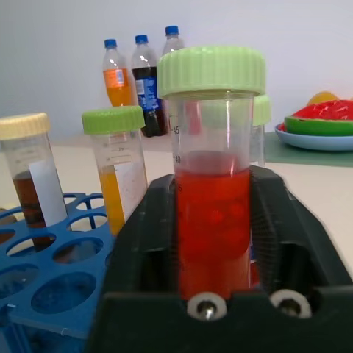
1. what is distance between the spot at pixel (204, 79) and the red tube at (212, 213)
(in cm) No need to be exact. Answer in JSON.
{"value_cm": 4}
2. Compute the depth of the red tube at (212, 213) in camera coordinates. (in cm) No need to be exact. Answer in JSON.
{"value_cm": 9}
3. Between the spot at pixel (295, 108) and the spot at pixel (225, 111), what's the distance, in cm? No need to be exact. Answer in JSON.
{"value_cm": 59}
